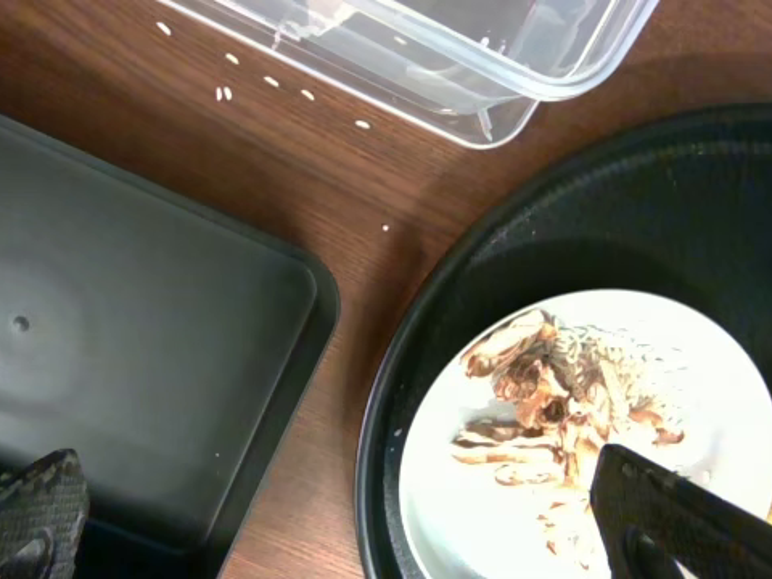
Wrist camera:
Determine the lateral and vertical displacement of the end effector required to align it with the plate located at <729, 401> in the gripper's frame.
right 193 mm / down 91 mm
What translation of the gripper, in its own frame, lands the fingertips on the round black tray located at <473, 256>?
right 61 mm / down 22 mm / forward 158 mm
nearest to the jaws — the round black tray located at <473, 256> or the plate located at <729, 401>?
the round black tray
